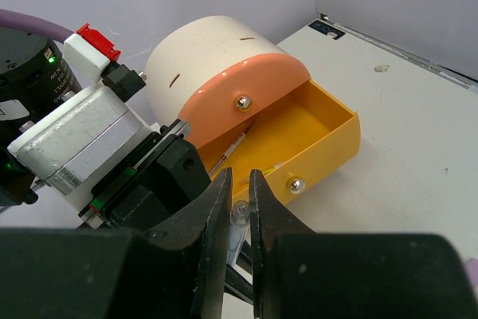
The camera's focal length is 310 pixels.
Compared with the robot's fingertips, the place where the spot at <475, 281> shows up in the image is lower.
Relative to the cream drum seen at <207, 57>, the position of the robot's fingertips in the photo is lower.
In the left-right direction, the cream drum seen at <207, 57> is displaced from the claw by 6 centimetres to the left.
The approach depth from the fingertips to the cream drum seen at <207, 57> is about 26 centimetres.
